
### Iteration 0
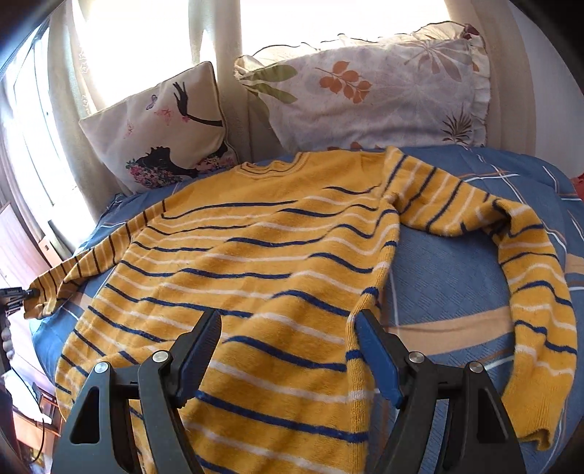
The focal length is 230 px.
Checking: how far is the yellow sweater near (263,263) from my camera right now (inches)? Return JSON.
{"estimate_in": 8.2}

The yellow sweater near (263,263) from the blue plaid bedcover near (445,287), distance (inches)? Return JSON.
{"estimate_in": 6.4}


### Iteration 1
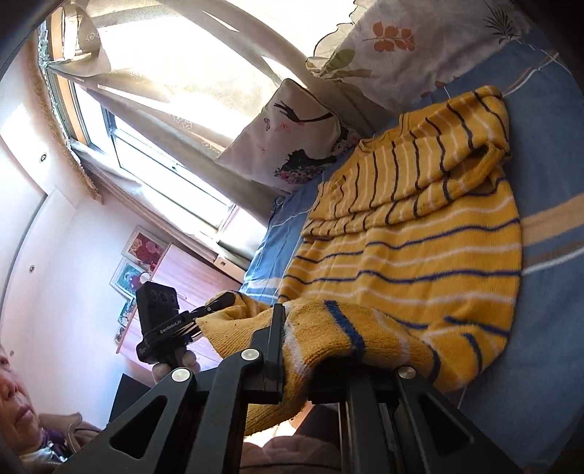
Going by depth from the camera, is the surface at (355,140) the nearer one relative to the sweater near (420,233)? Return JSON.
{"estimate": false}

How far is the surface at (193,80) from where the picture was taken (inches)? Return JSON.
{"estimate_in": 19.0}

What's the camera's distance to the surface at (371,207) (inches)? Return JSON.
{"estimate_in": 11.2}


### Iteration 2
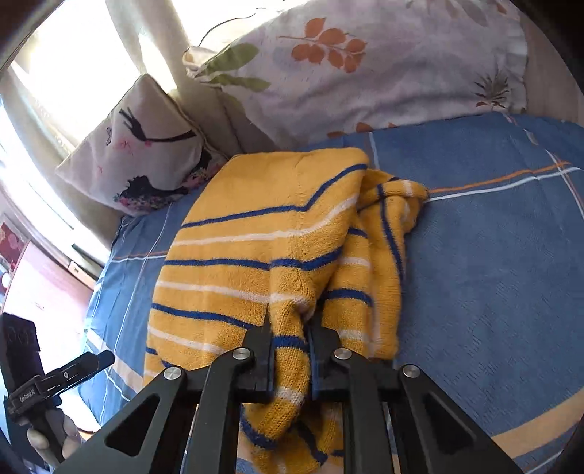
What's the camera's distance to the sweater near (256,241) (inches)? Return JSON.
{"estimate_in": 6.0}

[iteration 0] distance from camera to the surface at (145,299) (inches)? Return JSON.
{"estimate_in": 8.0}

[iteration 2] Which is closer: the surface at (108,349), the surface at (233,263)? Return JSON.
{"estimate": "surface at (233,263)"}

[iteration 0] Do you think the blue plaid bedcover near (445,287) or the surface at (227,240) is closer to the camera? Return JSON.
{"estimate": "blue plaid bedcover near (445,287)"}

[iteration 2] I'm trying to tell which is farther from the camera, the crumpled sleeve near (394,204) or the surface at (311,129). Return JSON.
{"estimate": "surface at (311,129)"}

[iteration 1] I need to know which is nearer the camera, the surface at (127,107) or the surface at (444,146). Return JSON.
{"estimate": "surface at (444,146)"}

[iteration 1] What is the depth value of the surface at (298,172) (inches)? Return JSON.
{"estimate_in": 23.6}

